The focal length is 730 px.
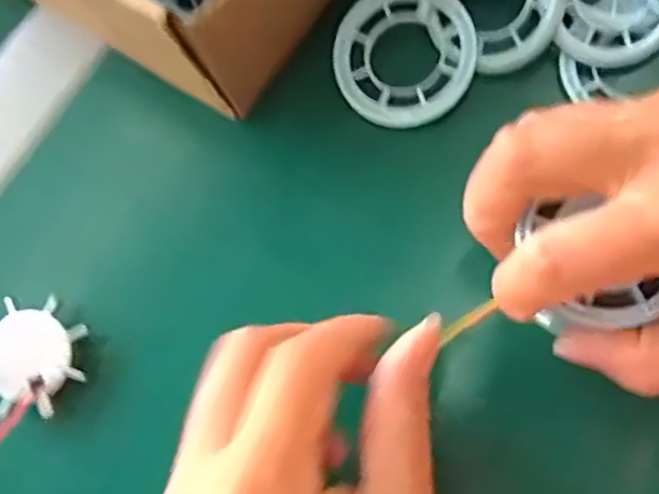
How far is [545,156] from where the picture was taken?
0.200 meters

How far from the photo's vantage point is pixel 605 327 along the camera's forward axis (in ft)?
0.706

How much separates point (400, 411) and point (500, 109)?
13.8 centimetres

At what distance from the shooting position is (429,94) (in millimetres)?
291

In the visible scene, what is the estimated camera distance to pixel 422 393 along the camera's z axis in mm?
217

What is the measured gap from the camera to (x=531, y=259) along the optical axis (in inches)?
7.73

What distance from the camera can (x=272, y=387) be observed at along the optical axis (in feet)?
0.674

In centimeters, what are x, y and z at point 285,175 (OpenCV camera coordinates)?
(-1.7, -2.9, 29.5)

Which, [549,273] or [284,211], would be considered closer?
[549,273]

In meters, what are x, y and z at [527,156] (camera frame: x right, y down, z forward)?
(0.056, -0.026, 0.201)

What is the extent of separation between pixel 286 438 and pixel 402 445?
3.6 centimetres

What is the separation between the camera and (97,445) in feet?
0.939

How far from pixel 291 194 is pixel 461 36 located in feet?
0.306

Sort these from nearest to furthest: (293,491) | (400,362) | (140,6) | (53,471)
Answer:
(293,491) < (400,362) < (140,6) < (53,471)

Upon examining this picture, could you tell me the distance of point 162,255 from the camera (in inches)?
11.68

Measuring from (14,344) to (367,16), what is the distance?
0.187 metres

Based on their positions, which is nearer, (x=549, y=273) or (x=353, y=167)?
(x=549, y=273)

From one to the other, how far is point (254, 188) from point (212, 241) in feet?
0.088

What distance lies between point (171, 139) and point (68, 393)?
0.107 meters

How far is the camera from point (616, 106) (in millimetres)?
218

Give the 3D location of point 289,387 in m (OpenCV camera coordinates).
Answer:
(-0.011, 0.040, 0.206)

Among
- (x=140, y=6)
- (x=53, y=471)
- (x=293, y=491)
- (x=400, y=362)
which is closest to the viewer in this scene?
(x=293, y=491)

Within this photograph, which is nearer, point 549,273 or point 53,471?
point 549,273
